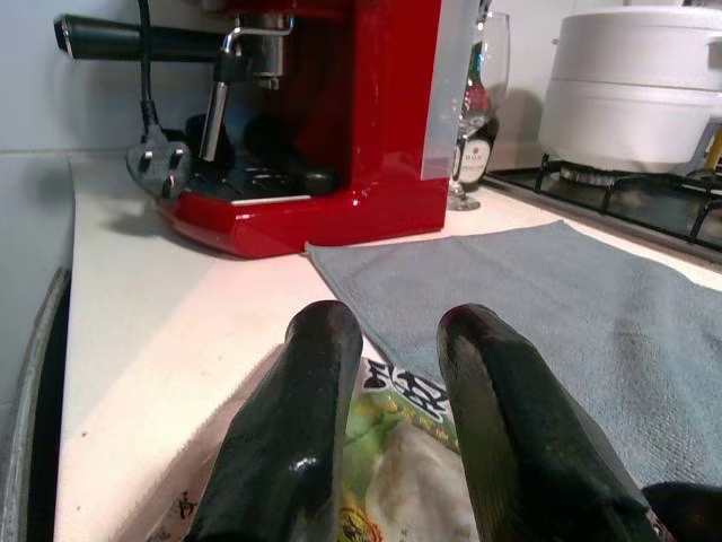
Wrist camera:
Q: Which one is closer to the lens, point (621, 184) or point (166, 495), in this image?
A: Comparing how far point (621, 184) and point (166, 495) are from the camera, the nearer is point (166, 495).
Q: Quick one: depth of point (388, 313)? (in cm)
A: Along the camera's viewing axis, point (388, 313) is 29.2 cm out.
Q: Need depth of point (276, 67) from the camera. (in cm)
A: The depth of point (276, 67) is 37.8 cm.
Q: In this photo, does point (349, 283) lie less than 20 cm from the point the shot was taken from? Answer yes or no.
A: No.
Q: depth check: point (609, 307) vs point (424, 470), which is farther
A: From the camera's viewpoint, the farther of point (609, 307) and point (424, 470) is point (609, 307).
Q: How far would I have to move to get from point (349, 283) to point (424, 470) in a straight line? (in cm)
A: The actual distance between point (349, 283) and point (424, 470) is close to 19.4 cm.
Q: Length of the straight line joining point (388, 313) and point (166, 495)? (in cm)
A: The distance separating point (388, 313) and point (166, 495) is roughly 16.3 cm.
